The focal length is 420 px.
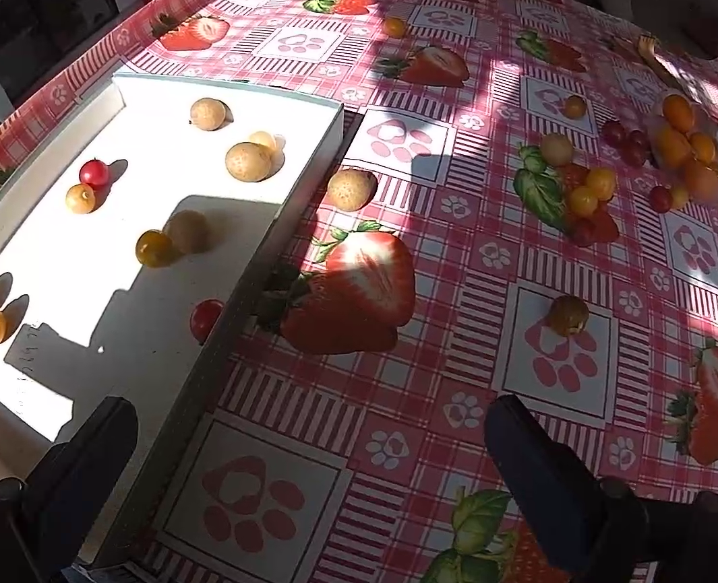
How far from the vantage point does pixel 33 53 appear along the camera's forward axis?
115.7 centimetres

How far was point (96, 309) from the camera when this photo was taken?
0.654 feet

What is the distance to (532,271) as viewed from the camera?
8.98 inches

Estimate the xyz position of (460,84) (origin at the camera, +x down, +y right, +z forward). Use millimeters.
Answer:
(-177, 92, 320)

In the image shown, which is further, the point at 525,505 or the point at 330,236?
the point at 330,236

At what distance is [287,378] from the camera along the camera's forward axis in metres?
0.193

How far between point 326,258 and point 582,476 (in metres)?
0.177

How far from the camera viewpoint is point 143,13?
30.1 centimetres

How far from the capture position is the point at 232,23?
14.80 inches

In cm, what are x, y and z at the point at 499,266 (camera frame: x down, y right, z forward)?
(-1.4, 8.1, 22.9)

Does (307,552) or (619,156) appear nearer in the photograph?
(307,552)

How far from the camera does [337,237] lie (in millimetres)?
234

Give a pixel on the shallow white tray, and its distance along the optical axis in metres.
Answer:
(300,180), 0.210 metres

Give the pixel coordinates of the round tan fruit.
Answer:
(350, 190)

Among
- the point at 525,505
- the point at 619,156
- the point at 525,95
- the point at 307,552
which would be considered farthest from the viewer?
the point at 525,95

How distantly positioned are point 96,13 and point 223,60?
6.308 ft

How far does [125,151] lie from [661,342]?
0.392 meters

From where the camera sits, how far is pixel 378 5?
0.407m

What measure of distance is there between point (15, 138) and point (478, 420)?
1.239 feet
